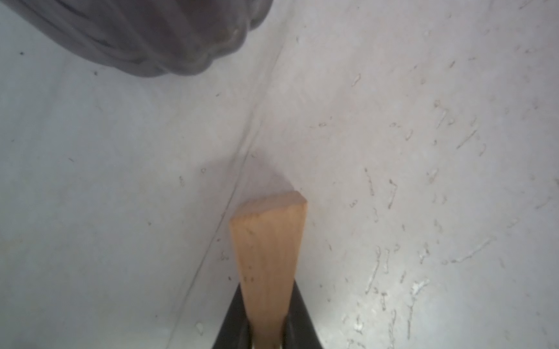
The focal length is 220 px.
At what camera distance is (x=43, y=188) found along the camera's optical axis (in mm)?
92

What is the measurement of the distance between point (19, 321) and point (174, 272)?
0.247ft

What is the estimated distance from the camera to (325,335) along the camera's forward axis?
0.309 ft

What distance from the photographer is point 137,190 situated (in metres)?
0.092

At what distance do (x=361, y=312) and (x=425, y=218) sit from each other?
0.045 m

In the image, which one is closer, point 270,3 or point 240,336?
point 240,336

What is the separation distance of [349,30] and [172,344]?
0.476 ft

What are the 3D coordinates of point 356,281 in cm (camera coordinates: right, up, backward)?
(3.2, -4.1, -9.3)

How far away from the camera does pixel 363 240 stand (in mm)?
92

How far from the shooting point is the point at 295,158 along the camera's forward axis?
9.1 centimetres

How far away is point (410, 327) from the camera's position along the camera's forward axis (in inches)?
3.70

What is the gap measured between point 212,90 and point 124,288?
0.293 ft

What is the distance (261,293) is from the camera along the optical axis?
0.249 ft

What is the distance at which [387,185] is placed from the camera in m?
0.091

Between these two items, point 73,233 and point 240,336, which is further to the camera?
point 73,233

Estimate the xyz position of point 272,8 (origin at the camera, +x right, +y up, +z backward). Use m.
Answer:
(-0.003, 0.065, -0.088)

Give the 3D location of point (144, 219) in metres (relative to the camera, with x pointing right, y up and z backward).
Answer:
(-0.058, -0.018, -0.092)

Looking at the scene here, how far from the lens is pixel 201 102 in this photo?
90 millimetres

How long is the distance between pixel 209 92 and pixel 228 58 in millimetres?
16

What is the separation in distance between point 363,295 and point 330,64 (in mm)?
90
